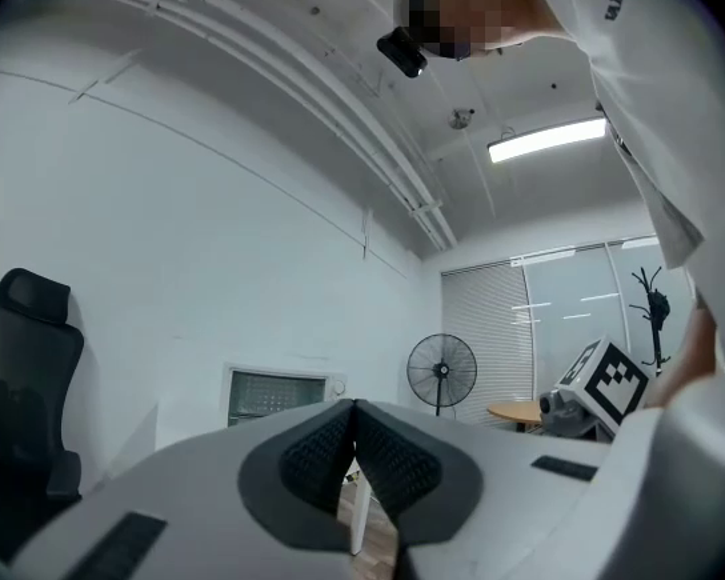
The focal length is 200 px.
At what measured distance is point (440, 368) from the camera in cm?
207.0

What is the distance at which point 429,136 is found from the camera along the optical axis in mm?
2291

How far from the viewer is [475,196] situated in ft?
9.331

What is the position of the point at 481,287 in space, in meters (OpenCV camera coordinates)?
(1.525, -0.047, 2.397)

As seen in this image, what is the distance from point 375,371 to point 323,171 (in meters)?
1.925

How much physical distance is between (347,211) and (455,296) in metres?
1.753

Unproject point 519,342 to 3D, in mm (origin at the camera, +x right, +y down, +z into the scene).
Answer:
(1775, 560, 1934)

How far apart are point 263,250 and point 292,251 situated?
21.7cm

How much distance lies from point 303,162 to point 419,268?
2.110 m

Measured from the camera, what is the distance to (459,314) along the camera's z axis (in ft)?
8.091

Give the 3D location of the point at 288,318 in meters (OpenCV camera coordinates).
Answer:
(-0.464, 0.174, 1.201)

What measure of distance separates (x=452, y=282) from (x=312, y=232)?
201.9 cm

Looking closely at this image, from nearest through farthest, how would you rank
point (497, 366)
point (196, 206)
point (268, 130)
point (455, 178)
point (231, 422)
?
point (231, 422) < point (196, 206) < point (268, 130) < point (497, 366) < point (455, 178)

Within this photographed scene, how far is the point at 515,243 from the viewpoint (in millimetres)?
2286

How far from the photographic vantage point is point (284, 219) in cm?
130.4

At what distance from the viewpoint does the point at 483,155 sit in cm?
224.7

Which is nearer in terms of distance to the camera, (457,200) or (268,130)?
(268,130)

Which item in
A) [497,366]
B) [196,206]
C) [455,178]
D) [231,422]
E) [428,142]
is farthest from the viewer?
[455,178]

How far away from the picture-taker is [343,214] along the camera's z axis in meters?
1.833

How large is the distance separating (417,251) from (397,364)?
69.78 inches

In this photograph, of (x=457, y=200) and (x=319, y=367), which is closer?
(x=319, y=367)

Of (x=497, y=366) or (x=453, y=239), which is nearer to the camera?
(x=497, y=366)

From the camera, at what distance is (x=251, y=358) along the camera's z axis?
3.171 ft
